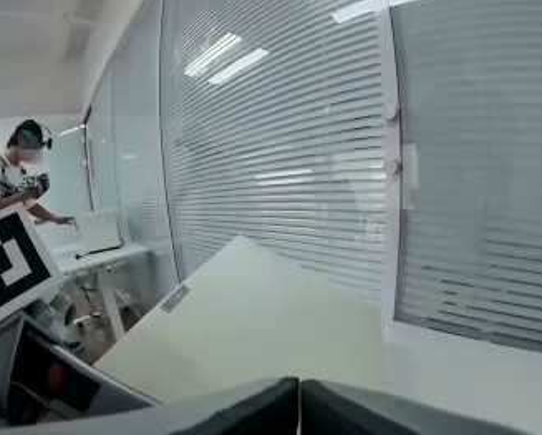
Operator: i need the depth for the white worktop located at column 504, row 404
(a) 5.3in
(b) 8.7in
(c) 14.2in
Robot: (b) 8.7in
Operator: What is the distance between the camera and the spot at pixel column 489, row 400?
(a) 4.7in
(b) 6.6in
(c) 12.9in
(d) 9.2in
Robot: (d) 9.2in
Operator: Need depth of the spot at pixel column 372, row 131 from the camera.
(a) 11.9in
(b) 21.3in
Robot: (b) 21.3in
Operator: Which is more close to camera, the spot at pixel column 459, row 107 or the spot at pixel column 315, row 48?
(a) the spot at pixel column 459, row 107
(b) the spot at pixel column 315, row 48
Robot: (a) the spot at pixel column 459, row 107
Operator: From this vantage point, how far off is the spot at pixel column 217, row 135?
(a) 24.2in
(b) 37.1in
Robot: (b) 37.1in
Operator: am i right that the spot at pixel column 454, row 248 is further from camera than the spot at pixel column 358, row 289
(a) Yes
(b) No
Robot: (b) No
